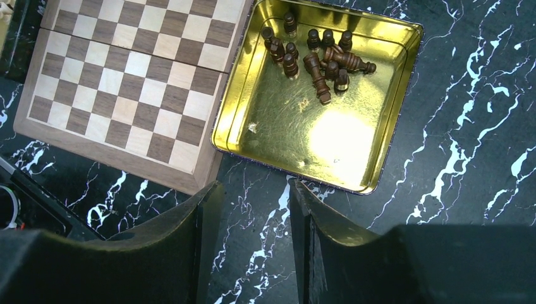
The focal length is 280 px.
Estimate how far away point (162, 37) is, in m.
0.328
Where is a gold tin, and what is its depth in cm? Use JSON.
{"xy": [313, 139], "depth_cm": 31.0}
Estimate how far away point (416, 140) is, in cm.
29.5
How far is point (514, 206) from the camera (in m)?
0.274
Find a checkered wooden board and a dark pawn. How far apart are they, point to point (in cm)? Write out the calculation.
Checkered wooden board: pixel (177, 30), depth: about 32.5 cm
Dark pawn: pixel (345, 42), depth: about 29.1 cm
Offset across the image: about 19.2 cm
Depth offset = 32.5 - 29.1 = 3.4 cm
Total distance = sqrt(offset across the image^2 + depth offset^2) = sqrt(19.2^2 + 3.4^2) = 19.5 cm
